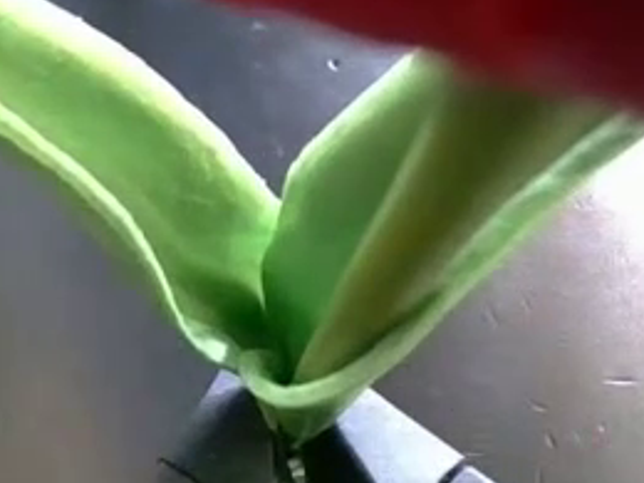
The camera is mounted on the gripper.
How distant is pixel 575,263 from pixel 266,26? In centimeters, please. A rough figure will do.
Straight line: 17 centimeters.

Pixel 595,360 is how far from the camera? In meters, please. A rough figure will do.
I'd estimate 0.30 meters.

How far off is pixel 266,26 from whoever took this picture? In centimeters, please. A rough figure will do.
The camera is 36 centimeters from pixel 266,26.

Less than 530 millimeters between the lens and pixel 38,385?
yes

